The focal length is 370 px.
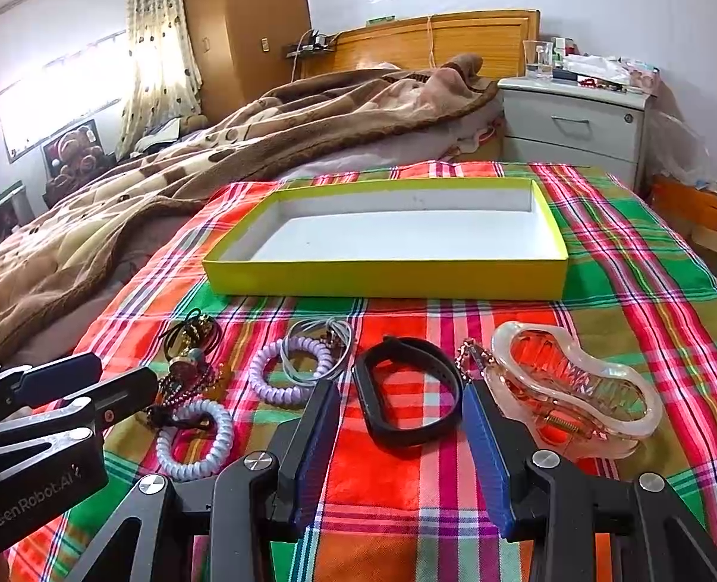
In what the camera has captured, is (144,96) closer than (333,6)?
No

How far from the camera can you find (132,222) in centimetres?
52.0

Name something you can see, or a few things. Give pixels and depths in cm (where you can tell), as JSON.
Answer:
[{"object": "grey nightstand", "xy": [574, 129], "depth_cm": 74.4}, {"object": "black band", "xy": [407, 399]}, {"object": "empty yellow box", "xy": [389, 278], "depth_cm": 24.7}, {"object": "lilac coil tie", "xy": [288, 370]}, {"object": "pale blue coil tie", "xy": [196, 441]}]

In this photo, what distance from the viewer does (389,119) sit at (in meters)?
0.76

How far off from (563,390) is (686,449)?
86mm

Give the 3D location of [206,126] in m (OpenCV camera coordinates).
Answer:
(-1.083, -1.140, 2.217)

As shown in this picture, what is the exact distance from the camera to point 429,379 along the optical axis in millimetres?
195

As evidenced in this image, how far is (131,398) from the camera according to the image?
131mm

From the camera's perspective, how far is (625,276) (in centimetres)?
22.6

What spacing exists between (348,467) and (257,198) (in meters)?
0.39

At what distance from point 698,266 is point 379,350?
288mm

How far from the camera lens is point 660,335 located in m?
0.18

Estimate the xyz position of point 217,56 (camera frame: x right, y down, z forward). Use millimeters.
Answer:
(-910, -1443, 1806)

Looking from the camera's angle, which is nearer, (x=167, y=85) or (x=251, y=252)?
(x=251, y=252)

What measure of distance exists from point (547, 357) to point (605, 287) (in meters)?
0.12

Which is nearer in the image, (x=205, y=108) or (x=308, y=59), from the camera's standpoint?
(x=308, y=59)

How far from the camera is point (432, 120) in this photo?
29.21 inches

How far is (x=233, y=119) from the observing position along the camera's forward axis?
4.221 feet
